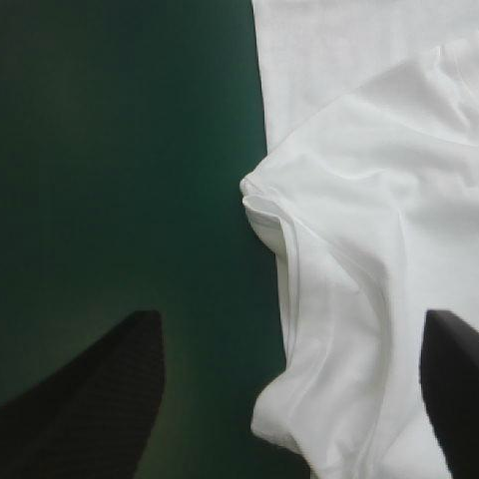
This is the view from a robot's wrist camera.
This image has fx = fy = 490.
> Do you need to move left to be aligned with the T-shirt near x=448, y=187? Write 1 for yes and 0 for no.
0
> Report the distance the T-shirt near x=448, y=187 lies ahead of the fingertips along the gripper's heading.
206 mm
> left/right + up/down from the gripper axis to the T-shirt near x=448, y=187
right by 103 mm, down by 25 mm
